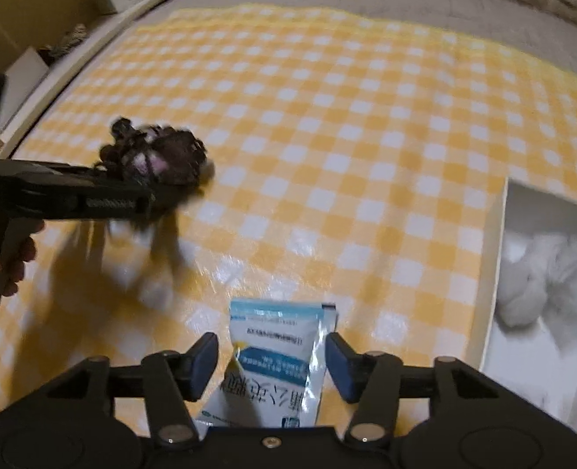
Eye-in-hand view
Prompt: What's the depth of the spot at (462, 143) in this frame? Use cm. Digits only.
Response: 25.3

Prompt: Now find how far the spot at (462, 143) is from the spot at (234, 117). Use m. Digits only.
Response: 0.219

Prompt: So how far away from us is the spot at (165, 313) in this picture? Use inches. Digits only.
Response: 8.5

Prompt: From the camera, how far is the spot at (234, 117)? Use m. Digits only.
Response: 0.314

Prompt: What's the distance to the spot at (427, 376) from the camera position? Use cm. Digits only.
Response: 8.1

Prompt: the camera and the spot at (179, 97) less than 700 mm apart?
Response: Yes

